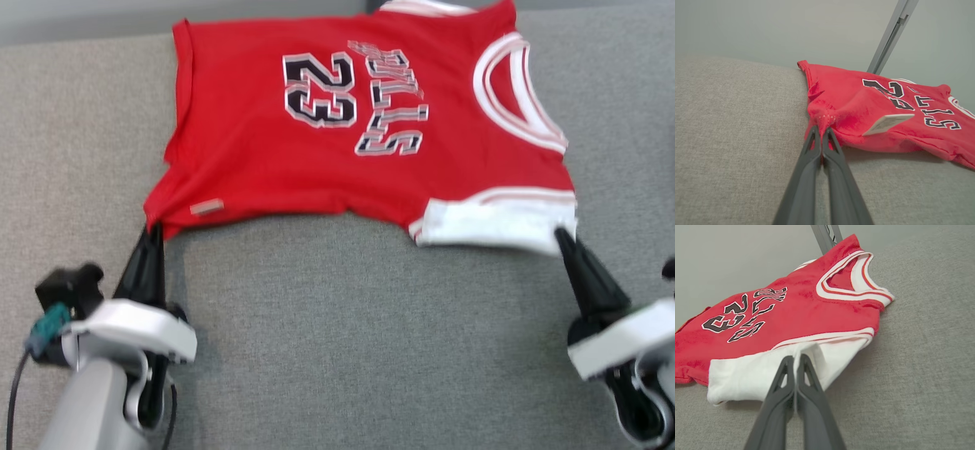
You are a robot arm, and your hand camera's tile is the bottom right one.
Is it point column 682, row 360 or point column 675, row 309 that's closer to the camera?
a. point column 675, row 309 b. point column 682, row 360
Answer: b
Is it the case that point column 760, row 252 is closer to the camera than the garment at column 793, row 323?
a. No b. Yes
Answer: a
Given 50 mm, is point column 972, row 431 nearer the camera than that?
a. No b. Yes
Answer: a
